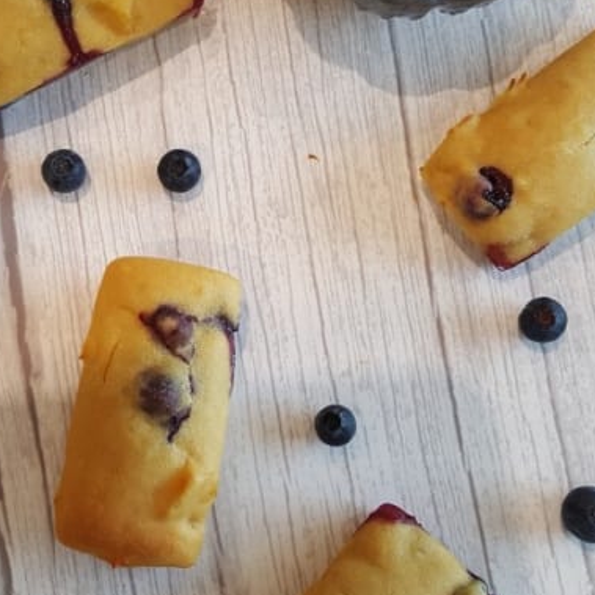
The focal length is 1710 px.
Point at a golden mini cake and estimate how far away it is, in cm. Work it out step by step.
Location: (149, 415)
Edge pixels: (121, 562), (178, 264)
Size in the image = √((178 - 121)² + (562 - 264)²) = 303 px
True size ≈ 8.1 cm
Depth = focal length × true size / size in the image = 1710 × 8.1 / 303 = 45.7 cm
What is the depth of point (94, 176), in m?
0.497
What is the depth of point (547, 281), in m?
0.492
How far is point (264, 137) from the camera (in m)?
0.497
